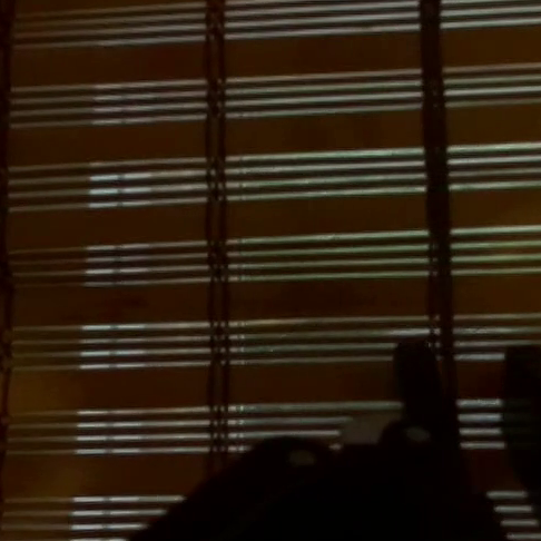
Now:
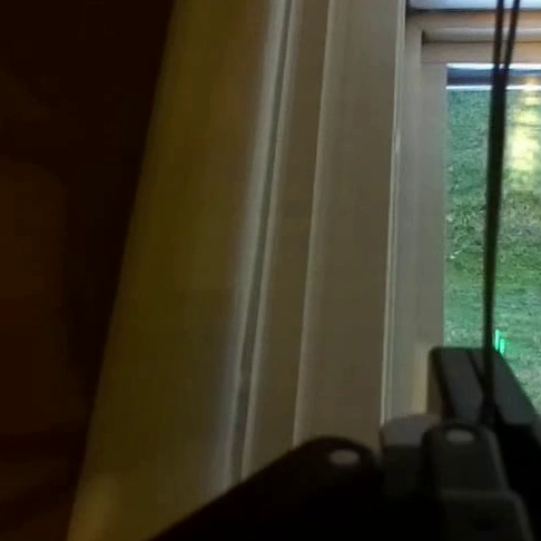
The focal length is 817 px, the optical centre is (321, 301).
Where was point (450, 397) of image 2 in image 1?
on the gripper
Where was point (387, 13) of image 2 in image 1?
out of view
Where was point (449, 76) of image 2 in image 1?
out of view
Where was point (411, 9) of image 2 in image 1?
out of view
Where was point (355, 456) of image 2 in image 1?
on the gripper
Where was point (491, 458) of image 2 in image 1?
on the gripper
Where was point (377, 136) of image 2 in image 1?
out of view
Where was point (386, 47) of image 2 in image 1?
out of view
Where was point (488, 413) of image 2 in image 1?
on the gripper
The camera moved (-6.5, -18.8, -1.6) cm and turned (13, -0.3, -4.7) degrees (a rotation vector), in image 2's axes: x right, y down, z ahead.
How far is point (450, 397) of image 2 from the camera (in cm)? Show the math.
In image 1: it moves with the camera, so can't triangulate
Depth ≈ 14.5 cm
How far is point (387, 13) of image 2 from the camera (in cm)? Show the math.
In image 1: out of view, so can't triangulate
Depth ≈ 38.8 cm
